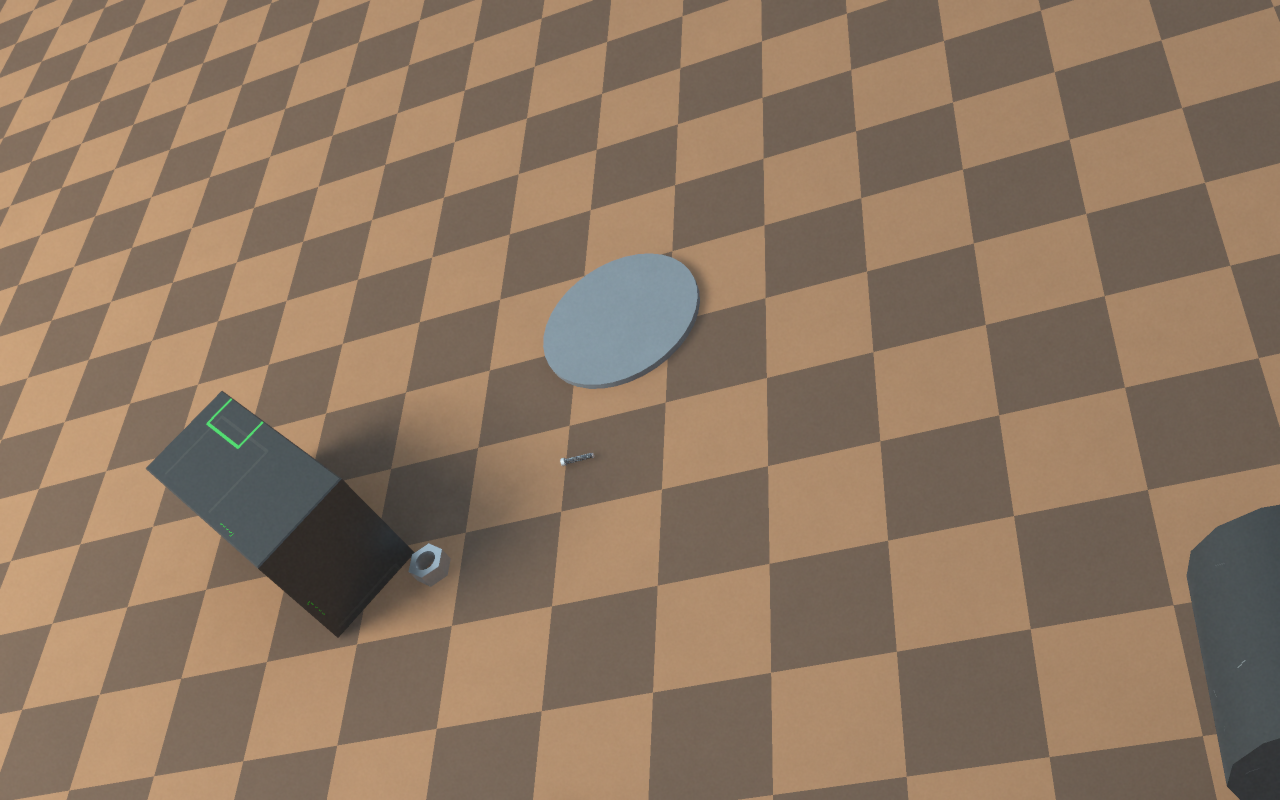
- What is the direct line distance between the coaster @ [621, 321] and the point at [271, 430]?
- roughly 211 mm
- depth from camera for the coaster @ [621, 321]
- roughly 843 mm
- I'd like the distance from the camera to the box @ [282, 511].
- roughly 752 mm
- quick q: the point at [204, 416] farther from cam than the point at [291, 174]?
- no
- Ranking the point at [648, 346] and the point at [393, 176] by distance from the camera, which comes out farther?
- the point at [393, 176]
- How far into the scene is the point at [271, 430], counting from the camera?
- roughly 798 mm
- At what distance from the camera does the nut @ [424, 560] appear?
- roughly 789 mm
